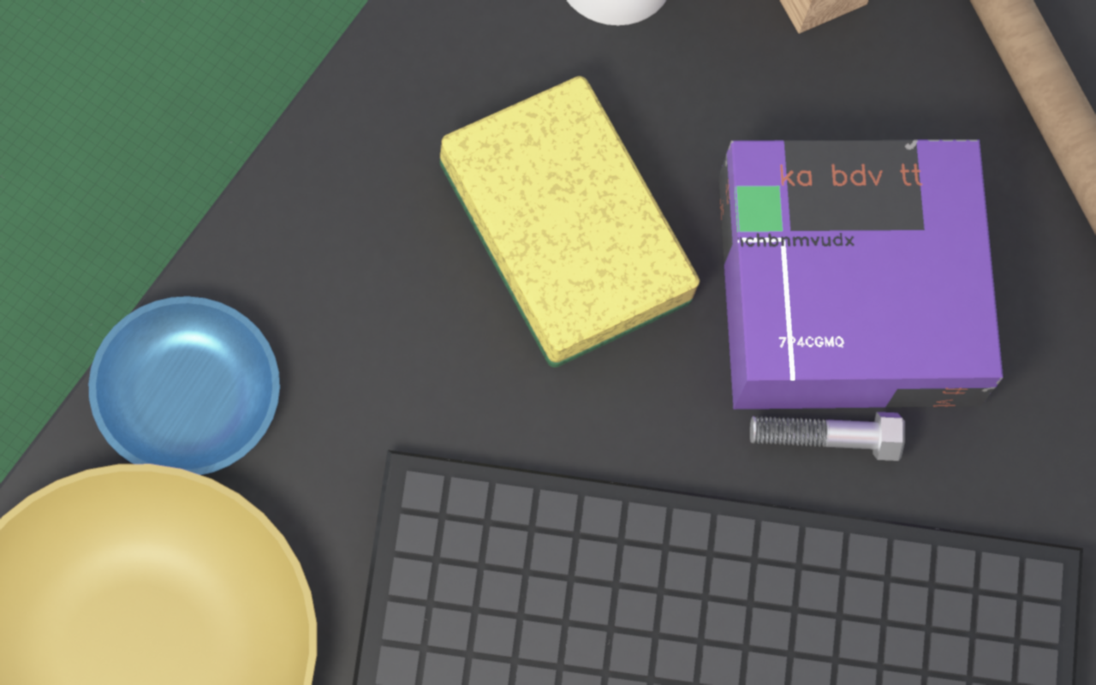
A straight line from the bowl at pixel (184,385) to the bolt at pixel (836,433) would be 28 centimeters long.
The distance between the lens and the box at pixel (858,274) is 115 centimeters.
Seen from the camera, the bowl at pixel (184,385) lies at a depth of 114 centimeters.
